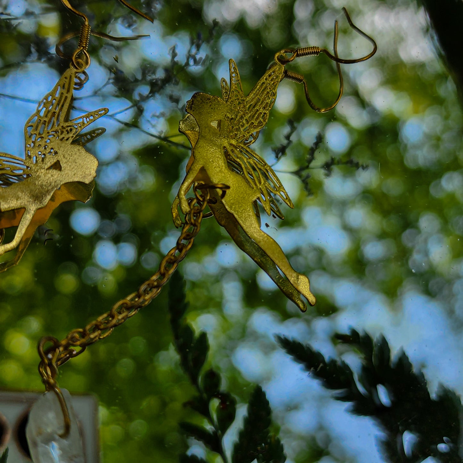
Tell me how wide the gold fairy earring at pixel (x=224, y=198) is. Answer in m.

approximately 0.027 meters

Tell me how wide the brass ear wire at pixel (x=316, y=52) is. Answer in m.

approximately 0.011 meters

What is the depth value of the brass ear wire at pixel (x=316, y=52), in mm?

approximately 143 millimeters

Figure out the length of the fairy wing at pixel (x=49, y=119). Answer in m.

approximately 0.017 meters

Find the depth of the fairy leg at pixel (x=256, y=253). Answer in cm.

approximately 13.0 centimeters

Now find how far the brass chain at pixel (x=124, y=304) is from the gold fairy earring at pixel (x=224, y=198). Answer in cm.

approximately 2.5 centimeters

